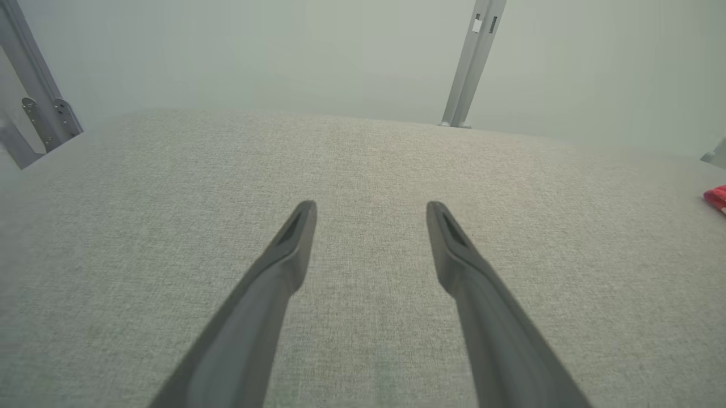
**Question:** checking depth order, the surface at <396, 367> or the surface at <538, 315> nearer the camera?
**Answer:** the surface at <396, 367>

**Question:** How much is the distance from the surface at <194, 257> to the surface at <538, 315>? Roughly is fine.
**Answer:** 227 mm

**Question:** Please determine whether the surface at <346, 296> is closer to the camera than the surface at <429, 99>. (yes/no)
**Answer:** yes

